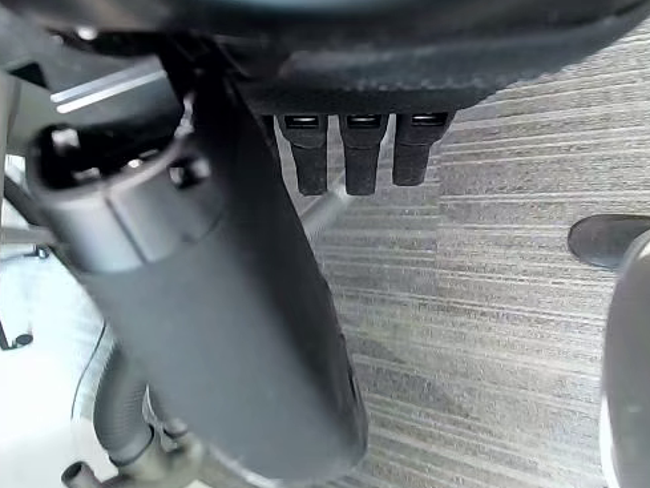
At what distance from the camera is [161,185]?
5.1 centimetres

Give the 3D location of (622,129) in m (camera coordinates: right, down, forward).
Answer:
(0.389, -0.149, 0.509)

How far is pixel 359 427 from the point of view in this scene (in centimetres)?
8.9

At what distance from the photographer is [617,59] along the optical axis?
1.675ft

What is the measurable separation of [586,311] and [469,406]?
0.727 ft

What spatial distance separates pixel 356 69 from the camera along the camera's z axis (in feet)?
0.196

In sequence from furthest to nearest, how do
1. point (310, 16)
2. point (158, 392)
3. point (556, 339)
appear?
point (556, 339) → point (158, 392) → point (310, 16)

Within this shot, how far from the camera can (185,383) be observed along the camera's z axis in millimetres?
65

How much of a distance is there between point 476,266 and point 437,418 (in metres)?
0.251

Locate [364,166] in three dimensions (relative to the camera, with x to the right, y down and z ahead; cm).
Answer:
(1.6, -3.1, 16.1)

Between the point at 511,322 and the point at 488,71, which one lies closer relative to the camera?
the point at 488,71

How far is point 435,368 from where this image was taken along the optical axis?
2.132 feet

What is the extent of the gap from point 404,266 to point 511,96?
307 millimetres

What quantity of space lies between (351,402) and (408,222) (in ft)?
1.970

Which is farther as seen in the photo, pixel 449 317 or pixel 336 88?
pixel 449 317

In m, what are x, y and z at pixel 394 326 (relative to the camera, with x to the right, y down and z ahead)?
(0.118, 0.141, 0.687)

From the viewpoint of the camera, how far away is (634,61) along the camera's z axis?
501 millimetres

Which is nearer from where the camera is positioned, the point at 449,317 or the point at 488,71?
the point at 488,71

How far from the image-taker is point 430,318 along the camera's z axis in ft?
2.142

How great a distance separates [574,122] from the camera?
537 mm

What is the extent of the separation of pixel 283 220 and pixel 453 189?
0.605 meters

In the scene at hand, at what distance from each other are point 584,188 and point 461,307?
24.1 centimetres

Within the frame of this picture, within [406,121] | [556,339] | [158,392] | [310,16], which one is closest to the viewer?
[310,16]
